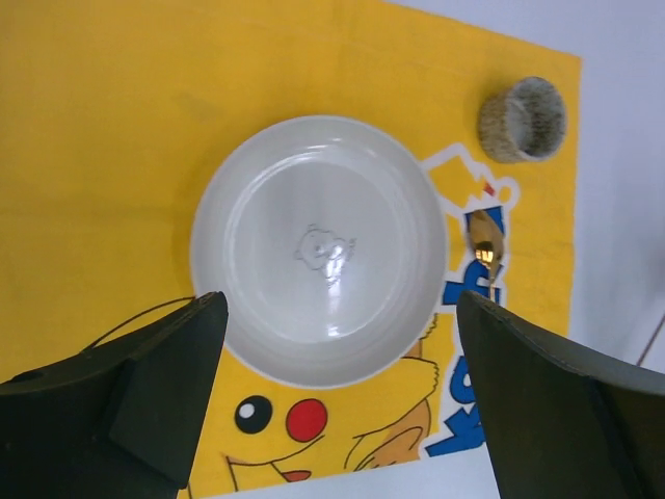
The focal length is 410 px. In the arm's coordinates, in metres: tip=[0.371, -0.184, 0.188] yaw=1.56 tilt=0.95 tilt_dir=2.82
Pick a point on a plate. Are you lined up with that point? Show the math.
Plate: pixel (321, 244)
Spot straight below the gripper: (257, 280)
Error right in the picture ≈ 0.050 m
Error up in the picture ≈ 0.027 m
Picture right, in the arm's axes = (cos(yaw), sin(yaw)) = (cos(1.56), sin(1.56)) = (0.011, 1.000)
Picture up, in the arm's axes = (-sin(yaw), cos(yaw)) = (-1.000, 0.011)
Move = error right · picture right + error up · picture up = 0.050 · (0.011, 1.000) + 0.027 · (-1.000, 0.011) = (-0.026, 0.050) m
Goal = tip + move = (0.371, -0.184) + (-0.026, 0.050) = (0.345, -0.134) m
Distance to move = √((-0.026)² + 0.050²) = 0.056 m
Lined up (within 0.02 m)? 0.056 ≥ 0.02, so no
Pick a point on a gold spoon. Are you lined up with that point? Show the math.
Gold spoon: pixel (484, 251)
Spot straight below the gripper: (257, 280)
Error right in the picture ≈ 0.208 m
Error up in the picture ≈ 0.022 m
Picture right, in the arm's axes = (cos(yaw), sin(yaw)) = (cos(1.56), sin(1.56)) = (0.011, 1.000)
Picture up, in the arm's axes = (-sin(yaw), cos(yaw)) = (-1.000, 0.011)
Move = error right · picture right + error up · picture up = 0.208 · (0.011, 1.000) + 0.022 · (-1.000, 0.011) = (-0.020, 0.208) m
Goal = tip + move = (0.371, -0.184) + (-0.020, 0.208) = (0.351, 0.024) m
Distance to move = √((-0.020)² + 0.208²) = 0.209 m
Lined up (within 0.02 m)? 0.209 ≥ 0.02, so no
